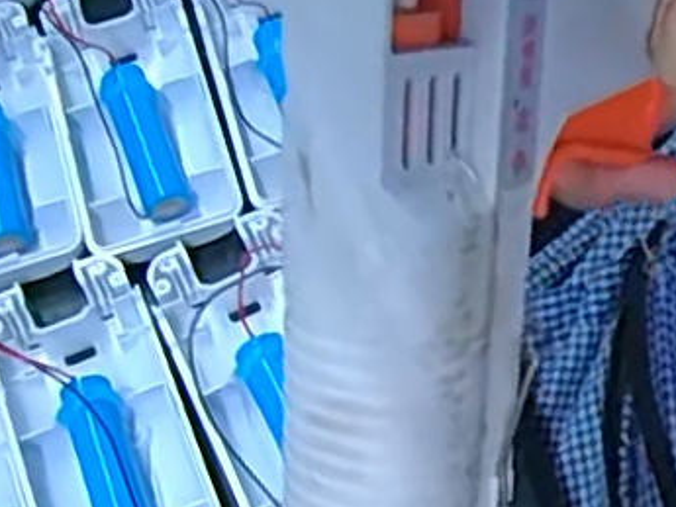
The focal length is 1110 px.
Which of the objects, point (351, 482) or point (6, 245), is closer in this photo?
point (351, 482)

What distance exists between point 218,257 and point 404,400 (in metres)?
0.12

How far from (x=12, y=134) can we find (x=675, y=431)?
0.683ft

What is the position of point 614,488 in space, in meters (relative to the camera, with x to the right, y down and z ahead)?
(0.084, 0.071, 0.339)

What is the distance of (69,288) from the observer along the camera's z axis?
0.31m

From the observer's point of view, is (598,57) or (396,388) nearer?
(396,388)

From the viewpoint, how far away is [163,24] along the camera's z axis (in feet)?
1.11

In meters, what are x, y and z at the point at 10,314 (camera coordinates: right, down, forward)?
(-0.088, 0.016, 0.294)

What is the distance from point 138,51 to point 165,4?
1.8 cm

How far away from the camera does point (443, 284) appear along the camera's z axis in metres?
0.20

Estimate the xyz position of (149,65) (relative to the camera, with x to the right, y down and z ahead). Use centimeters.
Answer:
(-5.9, -5.9, 34.6)

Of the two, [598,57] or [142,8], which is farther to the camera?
[142,8]

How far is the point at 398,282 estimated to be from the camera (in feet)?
0.63

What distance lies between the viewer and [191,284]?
297 mm

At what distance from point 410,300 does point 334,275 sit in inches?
0.56

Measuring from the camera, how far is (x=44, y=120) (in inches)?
12.59

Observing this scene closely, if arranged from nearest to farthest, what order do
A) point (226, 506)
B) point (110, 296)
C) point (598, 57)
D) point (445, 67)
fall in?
1. point (445, 67)
2. point (598, 57)
3. point (226, 506)
4. point (110, 296)

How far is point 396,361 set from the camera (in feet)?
0.65

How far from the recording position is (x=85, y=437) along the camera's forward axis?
278 mm

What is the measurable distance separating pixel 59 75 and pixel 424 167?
175 millimetres

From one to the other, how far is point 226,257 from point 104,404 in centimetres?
5.8

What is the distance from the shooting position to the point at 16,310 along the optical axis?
11.59 inches

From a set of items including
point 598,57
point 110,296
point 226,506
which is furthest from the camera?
point 110,296
